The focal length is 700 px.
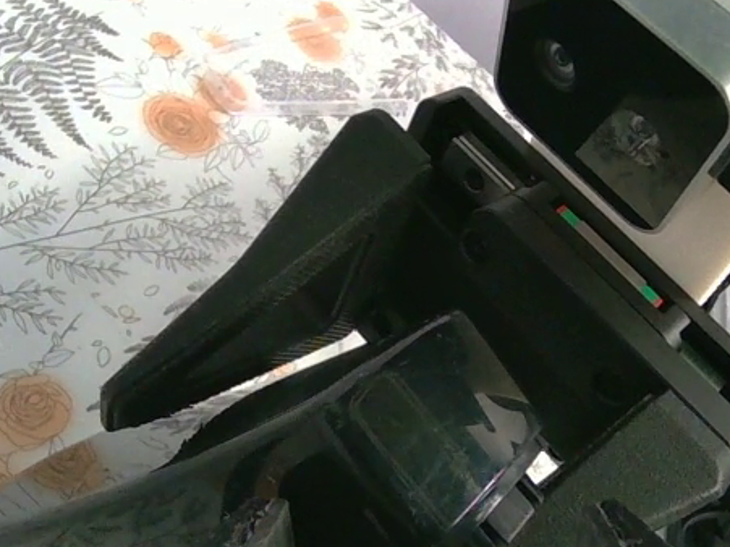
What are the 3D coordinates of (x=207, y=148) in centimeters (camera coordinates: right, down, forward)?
(-8.2, -6.6, 38.1)

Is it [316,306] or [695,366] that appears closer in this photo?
[695,366]

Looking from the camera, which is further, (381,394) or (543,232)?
(543,232)

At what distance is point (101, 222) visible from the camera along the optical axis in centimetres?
32.3

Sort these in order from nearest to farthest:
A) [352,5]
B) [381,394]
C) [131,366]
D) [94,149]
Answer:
1. [381,394]
2. [131,366]
3. [94,149]
4. [352,5]

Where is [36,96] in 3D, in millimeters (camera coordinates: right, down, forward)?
(-152, -82, 340)

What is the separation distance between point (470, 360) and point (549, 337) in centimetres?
4.2

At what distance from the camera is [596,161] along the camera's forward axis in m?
0.119

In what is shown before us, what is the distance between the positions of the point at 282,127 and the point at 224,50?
2.29 inches

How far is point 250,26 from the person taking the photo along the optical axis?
45.6 cm

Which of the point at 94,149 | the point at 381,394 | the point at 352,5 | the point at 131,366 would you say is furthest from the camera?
the point at 352,5

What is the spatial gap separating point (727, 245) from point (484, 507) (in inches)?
2.90

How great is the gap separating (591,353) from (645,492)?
0.029 metres

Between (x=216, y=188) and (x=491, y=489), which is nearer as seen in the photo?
(x=491, y=489)

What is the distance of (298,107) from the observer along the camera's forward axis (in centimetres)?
43.6

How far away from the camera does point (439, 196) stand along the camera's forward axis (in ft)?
0.523

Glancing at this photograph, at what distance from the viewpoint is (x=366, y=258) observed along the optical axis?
0.505 feet

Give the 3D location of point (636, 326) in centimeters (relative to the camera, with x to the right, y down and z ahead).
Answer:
(5.3, 1.0, 13.3)

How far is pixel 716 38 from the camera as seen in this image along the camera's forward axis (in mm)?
88

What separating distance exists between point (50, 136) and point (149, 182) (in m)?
0.046

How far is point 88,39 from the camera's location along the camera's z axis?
37.6 centimetres

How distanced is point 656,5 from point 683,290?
7.2 cm

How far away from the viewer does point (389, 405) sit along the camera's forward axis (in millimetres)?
97
